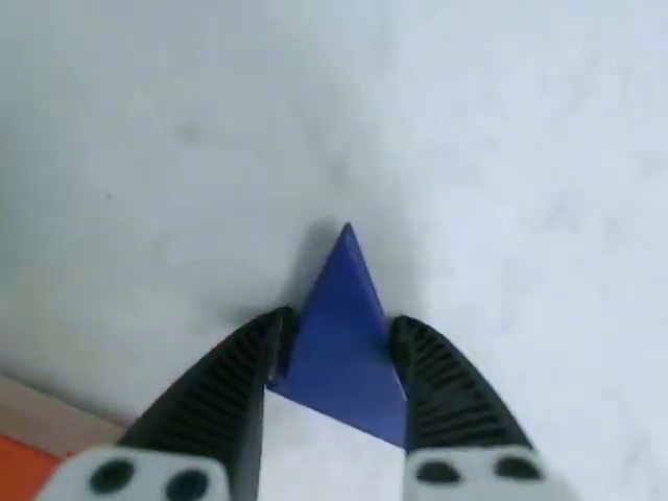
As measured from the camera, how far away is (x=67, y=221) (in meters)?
0.106

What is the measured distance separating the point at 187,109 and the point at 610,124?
0.292 feet

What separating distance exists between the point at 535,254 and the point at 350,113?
5.4cm

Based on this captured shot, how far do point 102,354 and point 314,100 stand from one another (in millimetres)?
80

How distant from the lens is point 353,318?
111mm

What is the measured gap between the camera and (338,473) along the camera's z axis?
0.426 ft

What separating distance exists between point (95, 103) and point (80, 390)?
71mm

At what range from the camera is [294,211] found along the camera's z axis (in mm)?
105

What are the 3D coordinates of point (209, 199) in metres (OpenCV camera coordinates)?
(-0.030, -0.011, 0.104)

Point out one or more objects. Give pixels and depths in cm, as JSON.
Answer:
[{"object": "blue triangle", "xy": [344, 365], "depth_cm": 11.6}]

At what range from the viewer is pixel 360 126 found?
0.328 ft

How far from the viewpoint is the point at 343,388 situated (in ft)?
0.386

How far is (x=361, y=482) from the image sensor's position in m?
0.131

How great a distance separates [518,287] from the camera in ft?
0.369

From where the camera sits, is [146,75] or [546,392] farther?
[546,392]

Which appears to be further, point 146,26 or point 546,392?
point 546,392

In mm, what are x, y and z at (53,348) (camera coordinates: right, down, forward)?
(-72, 24, 116)
